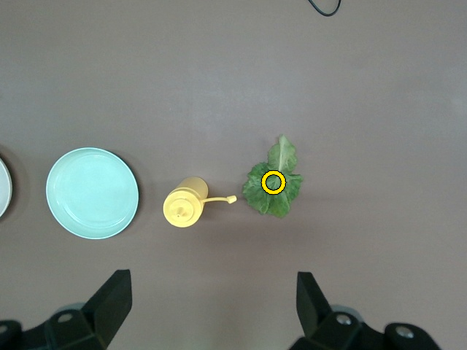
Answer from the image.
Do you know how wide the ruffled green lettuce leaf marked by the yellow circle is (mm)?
138 millimetres
